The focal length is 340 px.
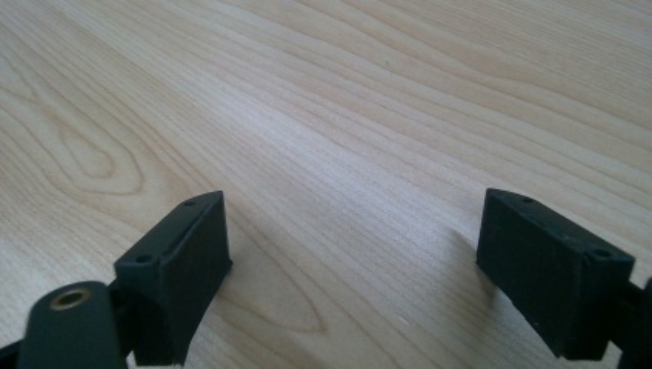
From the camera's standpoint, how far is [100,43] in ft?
0.508

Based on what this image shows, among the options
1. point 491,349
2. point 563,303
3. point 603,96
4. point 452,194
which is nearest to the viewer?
point 563,303

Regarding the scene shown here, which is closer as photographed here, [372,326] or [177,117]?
[372,326]

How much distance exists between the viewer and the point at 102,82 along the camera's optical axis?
142 mm

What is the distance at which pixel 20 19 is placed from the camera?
16.3cm

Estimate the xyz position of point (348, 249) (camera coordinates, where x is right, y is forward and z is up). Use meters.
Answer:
(0.007, 0.106, -0.021)

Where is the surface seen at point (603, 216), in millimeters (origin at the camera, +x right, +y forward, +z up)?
(94, 112, -11)

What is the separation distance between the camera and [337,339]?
9.4 centimetres

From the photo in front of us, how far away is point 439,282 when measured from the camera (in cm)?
10.1

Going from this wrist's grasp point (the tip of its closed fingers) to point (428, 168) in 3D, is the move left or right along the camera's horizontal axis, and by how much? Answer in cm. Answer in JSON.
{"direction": "right", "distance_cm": 2.8}

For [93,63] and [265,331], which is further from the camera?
[93,63]

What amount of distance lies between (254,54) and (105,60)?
0.220ft

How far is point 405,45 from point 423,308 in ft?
0.377

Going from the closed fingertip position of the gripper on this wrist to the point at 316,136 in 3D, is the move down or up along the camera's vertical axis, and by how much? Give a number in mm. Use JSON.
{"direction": "up", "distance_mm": 25}

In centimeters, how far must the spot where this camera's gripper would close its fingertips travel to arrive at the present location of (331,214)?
0.8

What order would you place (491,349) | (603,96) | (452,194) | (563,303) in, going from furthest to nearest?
1. (603,96)
2. (452,194)
3. (491,349)
4. (563,303)

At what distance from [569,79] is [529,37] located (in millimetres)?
29

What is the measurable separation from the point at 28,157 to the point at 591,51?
23.9cm

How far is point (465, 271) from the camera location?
103mm

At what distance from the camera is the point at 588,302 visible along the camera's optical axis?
0.194 ft

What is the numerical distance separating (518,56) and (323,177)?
108 mm

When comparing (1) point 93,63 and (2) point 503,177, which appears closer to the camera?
(2) point 503,177

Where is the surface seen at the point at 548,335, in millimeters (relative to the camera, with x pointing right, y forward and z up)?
(44, 66, -30)

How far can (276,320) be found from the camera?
9.6cm

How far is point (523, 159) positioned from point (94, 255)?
0.151 metres

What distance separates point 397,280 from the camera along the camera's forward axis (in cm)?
10.2

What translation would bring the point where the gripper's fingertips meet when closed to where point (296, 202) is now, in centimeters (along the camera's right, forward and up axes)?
(-1.9, 0.2, 0.0)
